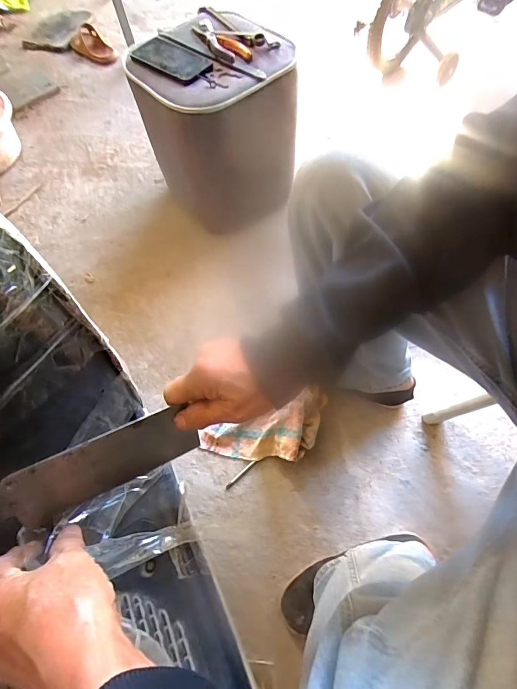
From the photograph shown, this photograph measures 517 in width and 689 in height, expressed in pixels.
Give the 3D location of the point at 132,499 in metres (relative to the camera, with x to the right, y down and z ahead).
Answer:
(-0.121, 0.149, 0.330)

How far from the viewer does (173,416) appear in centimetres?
29.9

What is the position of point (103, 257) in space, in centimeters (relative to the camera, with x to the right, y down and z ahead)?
(-37.9, -21.2, 86.1)

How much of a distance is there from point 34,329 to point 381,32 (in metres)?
1.292

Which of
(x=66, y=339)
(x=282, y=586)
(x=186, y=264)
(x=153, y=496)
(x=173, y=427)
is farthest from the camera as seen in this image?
(x=186, y=264)

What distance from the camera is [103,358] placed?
30.5 centimetres

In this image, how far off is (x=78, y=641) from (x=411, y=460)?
0.600 metres

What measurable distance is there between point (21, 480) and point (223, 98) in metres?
0.649

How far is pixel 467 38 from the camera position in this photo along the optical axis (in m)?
1.207

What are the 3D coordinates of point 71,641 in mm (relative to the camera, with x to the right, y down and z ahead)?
(-102, 162, 187)

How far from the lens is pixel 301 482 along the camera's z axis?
0.631 meters

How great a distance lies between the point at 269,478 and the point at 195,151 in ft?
2.093

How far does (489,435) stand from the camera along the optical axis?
2.160 ft

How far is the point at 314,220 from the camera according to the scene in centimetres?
36.2

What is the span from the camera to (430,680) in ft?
0.650

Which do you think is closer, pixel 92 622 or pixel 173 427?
pixel 92 622

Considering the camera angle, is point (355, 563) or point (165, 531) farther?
point (355, 563)

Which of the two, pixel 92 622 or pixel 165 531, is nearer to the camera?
pixel 92 622

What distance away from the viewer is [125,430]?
11.04 inches

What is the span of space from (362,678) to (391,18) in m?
1.424

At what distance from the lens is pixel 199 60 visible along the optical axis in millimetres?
644

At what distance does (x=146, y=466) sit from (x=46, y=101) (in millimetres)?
1264

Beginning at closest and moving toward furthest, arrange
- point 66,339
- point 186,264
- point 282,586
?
point 66,339, point 282,586, point 186,264
